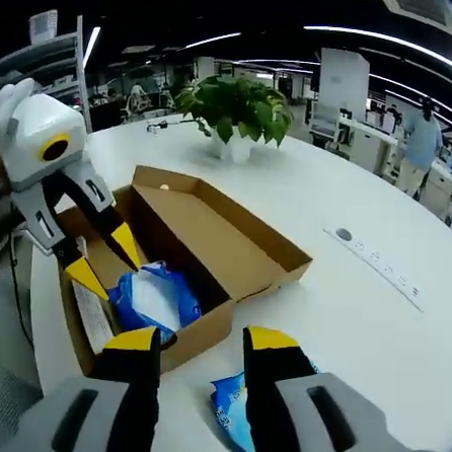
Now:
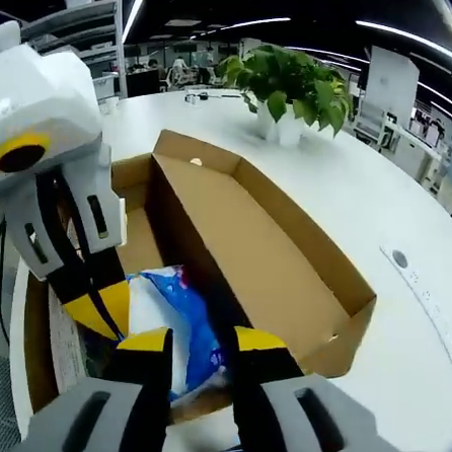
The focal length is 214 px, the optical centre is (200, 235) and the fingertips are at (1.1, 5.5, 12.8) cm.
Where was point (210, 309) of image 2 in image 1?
[189, 281]
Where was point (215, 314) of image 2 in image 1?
[193, 284]
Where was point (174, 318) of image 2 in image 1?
[165, 290]
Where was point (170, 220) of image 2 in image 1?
[151, 230]
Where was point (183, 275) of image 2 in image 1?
[167, 265]
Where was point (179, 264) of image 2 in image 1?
[162, 259]
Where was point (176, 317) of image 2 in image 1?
[167, 289]
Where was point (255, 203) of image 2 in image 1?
[214, 212]
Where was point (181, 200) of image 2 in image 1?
[158, 214]
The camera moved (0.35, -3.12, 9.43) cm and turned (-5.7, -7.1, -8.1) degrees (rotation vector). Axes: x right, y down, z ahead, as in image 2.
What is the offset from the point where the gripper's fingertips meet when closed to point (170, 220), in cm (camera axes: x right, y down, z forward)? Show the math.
Same point in image 1: (151, 230)
Lens distortion: small
Without the rotation = (151, 230) rotated by (5.7, 7.1, 8.1) degrees = (181, 204)
Parallax in y = 204 - 220 = -16 px
Pixels from centre = 204 - 235 = -31 px
Depth = (focal length · move down - pixels from centre · move ahead) / parallax = (214 · (-3.12) - (-31) · 9.43) / (-16) = (-667.68 - (-292.33)) / (-16) = -375.35 / (-16) = 23.5 cm
Right of the camera = (x - centre x) · depth / focal length = (170 - 200) · 23.5 / 214 = -3.3 cm
Down from the camera = (y - centre y) · depth / focal length = (220 - 235) · 23.5 / 214 = -1.6 cm
Offset = (right, down, depth) - fingertips = (-3.3, -1.6, 23.5) - (1.1, 5.5, 12.8) = (-4.4, -7.1, 10.7) cm
Between the fingers? no
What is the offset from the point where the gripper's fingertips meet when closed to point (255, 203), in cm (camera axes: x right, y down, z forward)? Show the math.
Same point in image 1: (214, 212)
Lens distortion: too large to triangulate
Depth by eye ≈ 30.2 cm
Right of the camera ≈ 8.1 cm
Down from the camera ≈ -4.7 cm
Offset = (right, down, depth) - fingertips = (8.1, -4.7, 30.2) - (1.1, 5.5, 12.8) = (7.0, -10.2, 17.4) cm
Between the fingers? no
